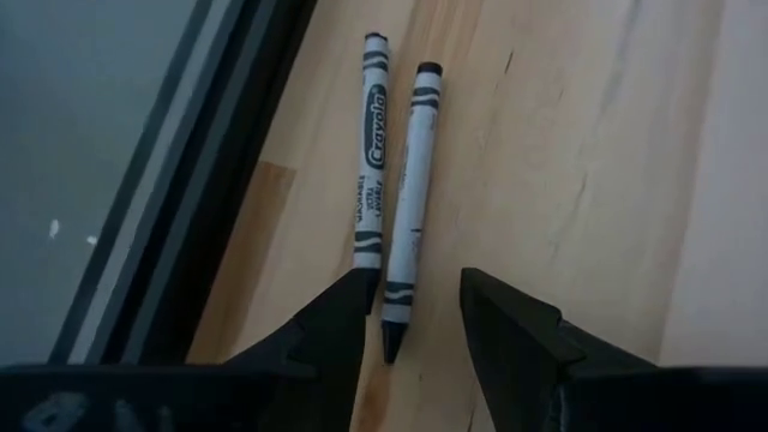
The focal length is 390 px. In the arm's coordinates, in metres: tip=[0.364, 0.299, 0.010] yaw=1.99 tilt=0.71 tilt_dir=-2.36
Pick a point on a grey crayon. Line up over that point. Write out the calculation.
Grey crayon: pixel (425, 100)
Going straight down, the gripper lands at: (422, 287)
Gap right in the image ~ 0.004 m
Gap up in the image ~ 0.054 m
Image right, in the arm's axes = (cos(yaw), sin(yaw)) = (cos(1.99), sin(1.99)) = (-0.407, 0.913)
Image up, in the arm's axes = (-sin(yaw), cos(yaw)) = (-0.913, -0.407)
Move = gap right * image right + gap up * image up = 0.004 * (-0.407, 0.913) + 0.054 * (-0.913, -0.407) = (-0.051, -0.018) m
New position = tip + move = (0.364, 0.299) + (-0.051, -0.018) = (0.313, 0.281) m
Length of the move = sqrt((-0.051)**2 + (-0.018)**2) = 0.054 m
Lined up before moving (within 0.02 m)? 0.054 >= 0.02, so no
